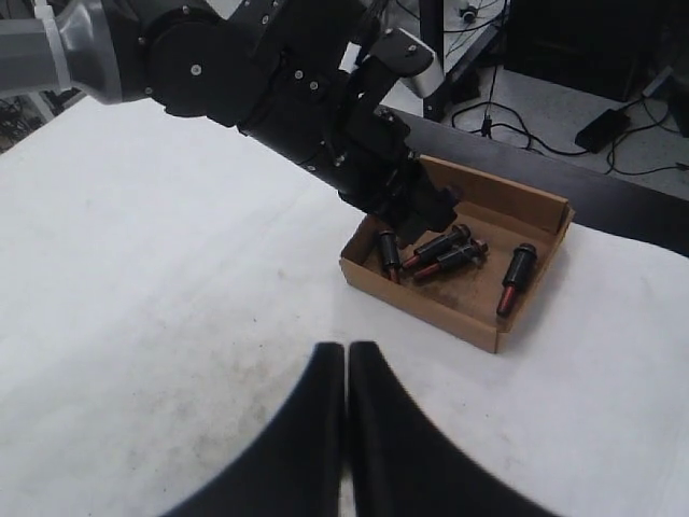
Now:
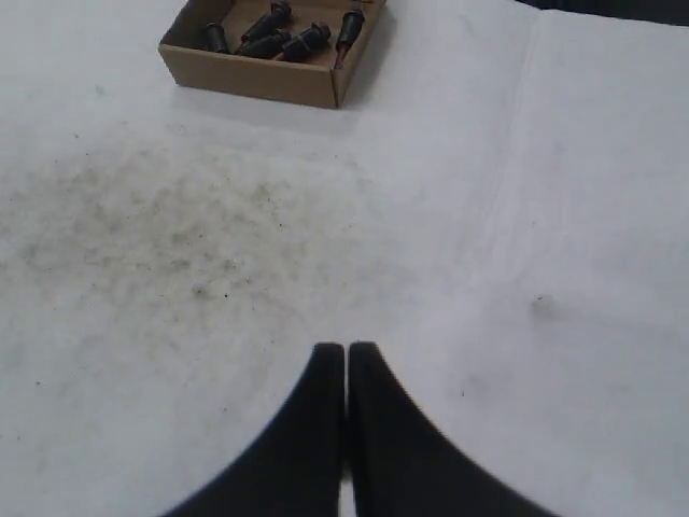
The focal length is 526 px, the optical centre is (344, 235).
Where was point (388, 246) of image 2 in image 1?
out of view
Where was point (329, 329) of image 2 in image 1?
out of view
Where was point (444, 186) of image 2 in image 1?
[595, 487]
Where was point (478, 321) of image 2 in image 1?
out of view
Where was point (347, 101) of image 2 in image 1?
[506, 347]
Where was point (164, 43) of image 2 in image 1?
[343, 256]
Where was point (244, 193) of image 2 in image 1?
hidden
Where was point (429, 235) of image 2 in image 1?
out of view
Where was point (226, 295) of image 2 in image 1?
out of view
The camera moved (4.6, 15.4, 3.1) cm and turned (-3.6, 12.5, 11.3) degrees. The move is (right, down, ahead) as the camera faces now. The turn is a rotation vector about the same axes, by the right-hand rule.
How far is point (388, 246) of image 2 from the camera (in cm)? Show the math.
Match in image 1: out of view, so can't triangulate
Depth ≈ 35.0 cm
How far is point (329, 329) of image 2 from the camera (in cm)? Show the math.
Match in image 1: out of view, so can't triangulate
Depth ≈ 32.2 cm
